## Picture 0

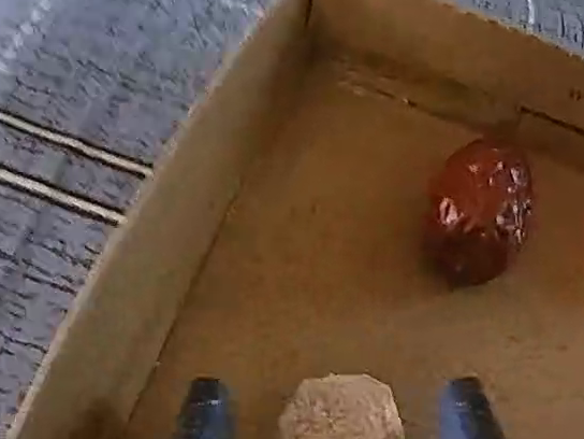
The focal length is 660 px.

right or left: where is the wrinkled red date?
right
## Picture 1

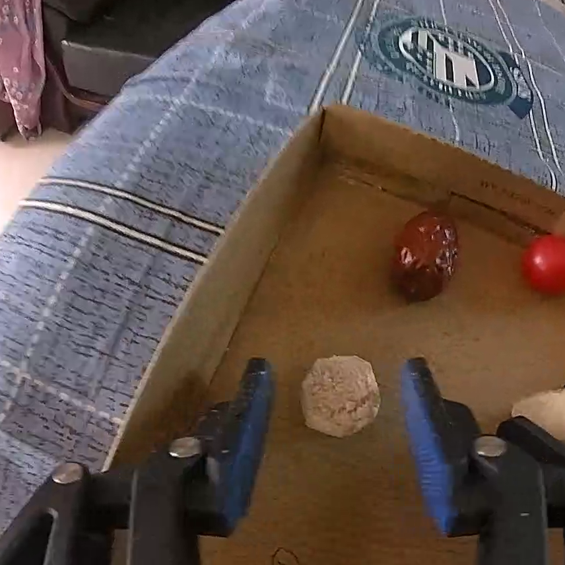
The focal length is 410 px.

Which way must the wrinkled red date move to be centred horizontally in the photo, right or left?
left
